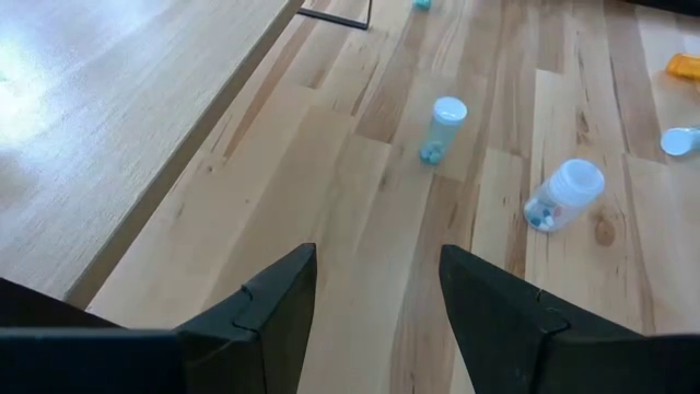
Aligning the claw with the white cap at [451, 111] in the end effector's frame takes 2.7 in to the right and 1.0 in up.
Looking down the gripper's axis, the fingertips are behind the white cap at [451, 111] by 7.6 in.
